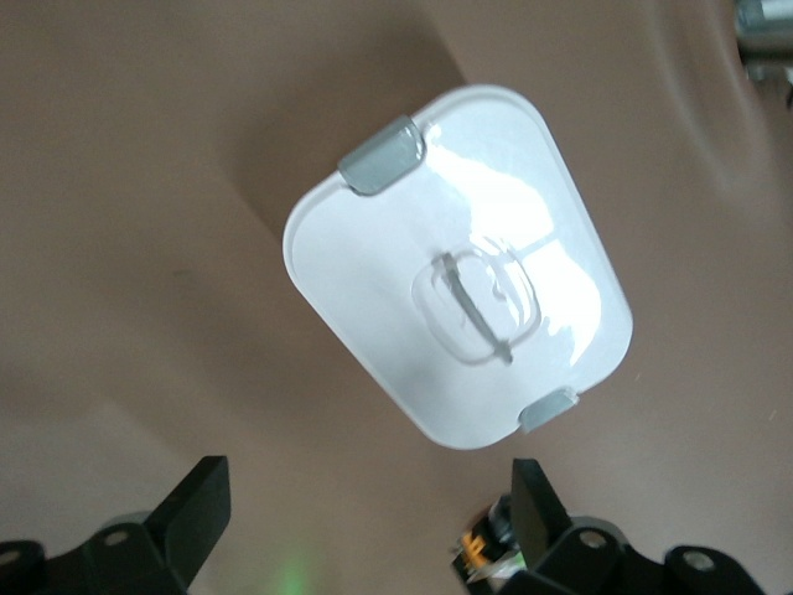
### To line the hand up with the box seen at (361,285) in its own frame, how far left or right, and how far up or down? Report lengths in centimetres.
2.3 centimetres left, then 5.5 centimetres up

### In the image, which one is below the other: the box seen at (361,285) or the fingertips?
the fingertips

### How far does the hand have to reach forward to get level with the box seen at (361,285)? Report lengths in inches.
~9.6 inches

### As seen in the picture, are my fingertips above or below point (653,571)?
above

